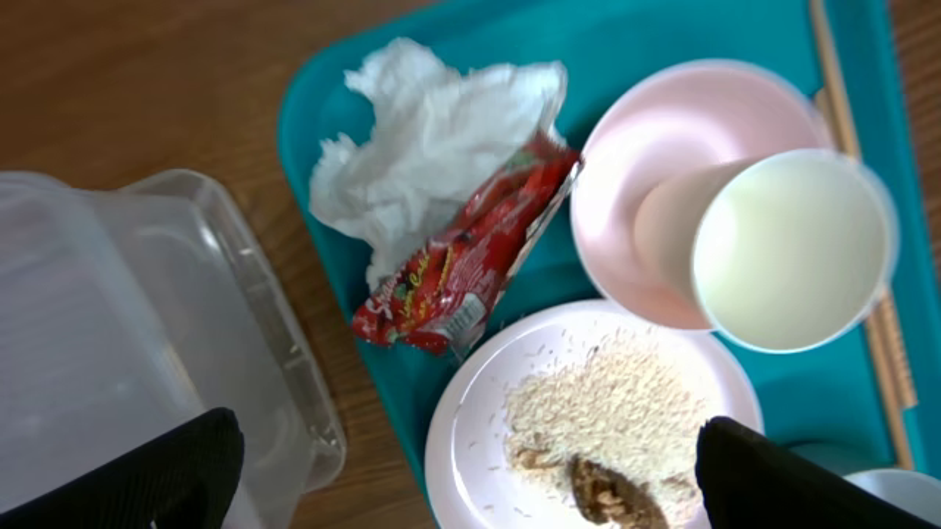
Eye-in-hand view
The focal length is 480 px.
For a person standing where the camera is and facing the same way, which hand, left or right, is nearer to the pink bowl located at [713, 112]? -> right
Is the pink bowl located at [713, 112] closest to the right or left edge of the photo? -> right
